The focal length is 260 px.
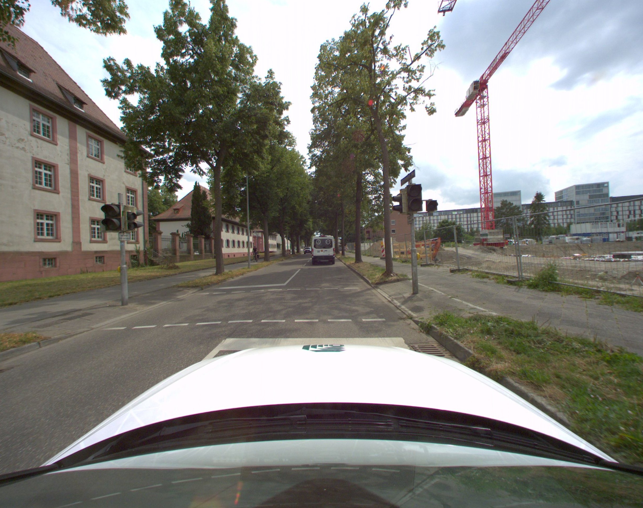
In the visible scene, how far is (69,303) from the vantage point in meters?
7.79

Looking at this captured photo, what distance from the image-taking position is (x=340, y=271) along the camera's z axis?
16.2m

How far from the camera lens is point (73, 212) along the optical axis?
18.5 meters

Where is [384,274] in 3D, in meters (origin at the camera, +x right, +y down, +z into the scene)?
(2.57, 0.83, 10.42)

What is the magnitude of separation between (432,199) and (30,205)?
23053 mm

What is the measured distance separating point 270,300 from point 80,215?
2069cm

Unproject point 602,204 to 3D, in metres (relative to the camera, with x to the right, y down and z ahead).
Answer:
(5.72, -1.00, 5.20)

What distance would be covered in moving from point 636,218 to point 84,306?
13.1 meters

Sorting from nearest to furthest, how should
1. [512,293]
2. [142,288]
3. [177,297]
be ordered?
[512,293] → [177,297] → [142,288]

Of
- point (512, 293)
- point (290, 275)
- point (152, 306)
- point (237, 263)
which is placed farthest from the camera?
point (237, 263)

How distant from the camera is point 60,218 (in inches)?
692

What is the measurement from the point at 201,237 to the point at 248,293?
3326 cm

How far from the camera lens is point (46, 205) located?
54.7 ft

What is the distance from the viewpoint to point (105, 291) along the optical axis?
1013 centimetres

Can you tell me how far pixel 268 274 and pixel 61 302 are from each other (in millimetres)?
9219

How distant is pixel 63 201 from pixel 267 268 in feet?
49.1

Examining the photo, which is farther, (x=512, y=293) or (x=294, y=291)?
(x=294, y=291)

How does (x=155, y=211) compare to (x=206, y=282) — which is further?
(x=155, y=211)

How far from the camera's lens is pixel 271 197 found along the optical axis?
25.3m

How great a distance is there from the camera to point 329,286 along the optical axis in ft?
32.7

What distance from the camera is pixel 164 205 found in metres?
58.1

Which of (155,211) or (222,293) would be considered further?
(155,211)

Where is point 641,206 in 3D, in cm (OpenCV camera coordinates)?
(571, -83, 457)
